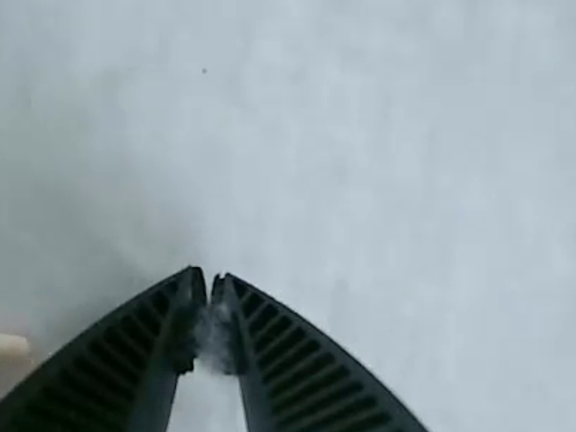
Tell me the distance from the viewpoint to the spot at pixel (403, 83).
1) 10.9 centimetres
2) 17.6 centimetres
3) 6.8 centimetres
2
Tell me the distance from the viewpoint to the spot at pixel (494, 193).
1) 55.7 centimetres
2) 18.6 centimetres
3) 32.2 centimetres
2
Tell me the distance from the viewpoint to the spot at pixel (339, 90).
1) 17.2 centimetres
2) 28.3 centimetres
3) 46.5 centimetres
1
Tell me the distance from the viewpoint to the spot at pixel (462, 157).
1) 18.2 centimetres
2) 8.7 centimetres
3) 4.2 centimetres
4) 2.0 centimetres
1
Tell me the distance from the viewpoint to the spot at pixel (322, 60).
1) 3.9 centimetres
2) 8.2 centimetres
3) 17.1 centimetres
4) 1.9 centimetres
3
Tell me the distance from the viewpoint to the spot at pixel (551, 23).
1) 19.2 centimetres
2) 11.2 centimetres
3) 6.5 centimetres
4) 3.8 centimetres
1
